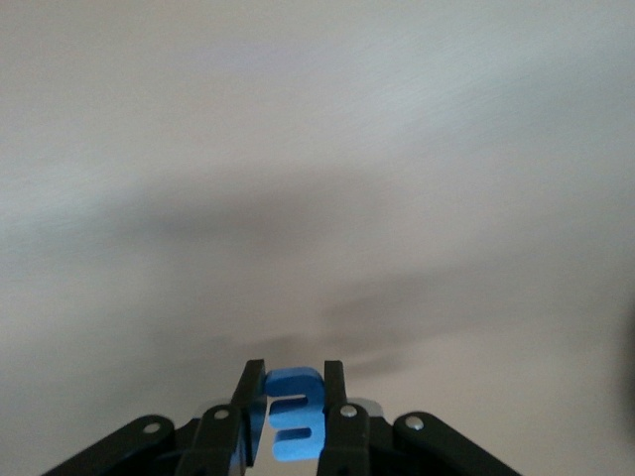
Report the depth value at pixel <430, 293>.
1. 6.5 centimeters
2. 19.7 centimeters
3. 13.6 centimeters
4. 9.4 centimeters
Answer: 2. 19.7 centimeters
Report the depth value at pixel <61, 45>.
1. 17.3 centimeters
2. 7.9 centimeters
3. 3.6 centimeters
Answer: 1. 17.3 centimeters
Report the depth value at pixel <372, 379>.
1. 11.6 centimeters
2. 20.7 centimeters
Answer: 2. 20.7 centimeters
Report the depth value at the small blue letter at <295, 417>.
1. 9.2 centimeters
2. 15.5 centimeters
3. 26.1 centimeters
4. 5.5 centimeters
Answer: 2. 15.5 centimeters
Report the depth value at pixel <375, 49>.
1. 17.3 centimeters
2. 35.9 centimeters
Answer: 1. 17.3 centimeters
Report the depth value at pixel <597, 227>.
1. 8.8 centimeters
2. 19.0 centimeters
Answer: 2. 19.0 centimeters
